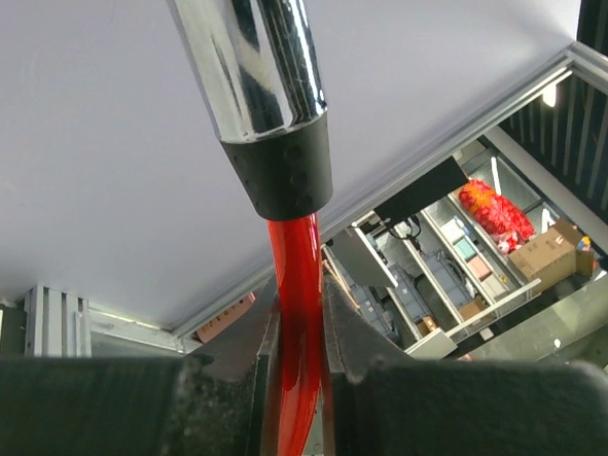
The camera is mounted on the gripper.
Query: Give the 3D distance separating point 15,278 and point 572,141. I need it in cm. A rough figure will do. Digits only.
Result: 393
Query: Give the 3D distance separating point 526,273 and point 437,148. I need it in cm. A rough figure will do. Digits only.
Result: 312
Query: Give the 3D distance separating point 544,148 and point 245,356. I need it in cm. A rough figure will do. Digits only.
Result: 444
